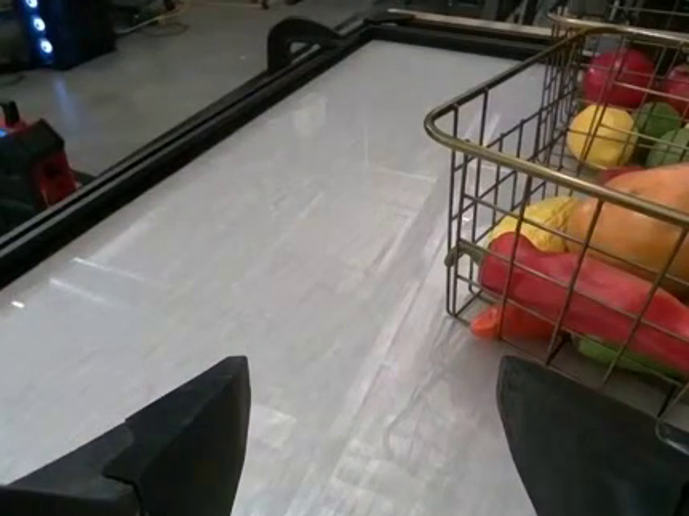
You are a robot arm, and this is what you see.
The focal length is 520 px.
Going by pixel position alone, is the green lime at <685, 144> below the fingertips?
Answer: No.
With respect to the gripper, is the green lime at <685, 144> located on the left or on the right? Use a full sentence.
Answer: Relative to my fingers, the green lime at <685, 144> is on my right.
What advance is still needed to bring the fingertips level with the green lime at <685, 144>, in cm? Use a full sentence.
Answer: The forward offset of the green lime at <685, 144> from the gripper's fingertips along the approach axis is 33 cm.
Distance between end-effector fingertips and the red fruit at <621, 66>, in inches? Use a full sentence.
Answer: The separation between the fingertips and the red fruit at <621, 66> measures 18 in.
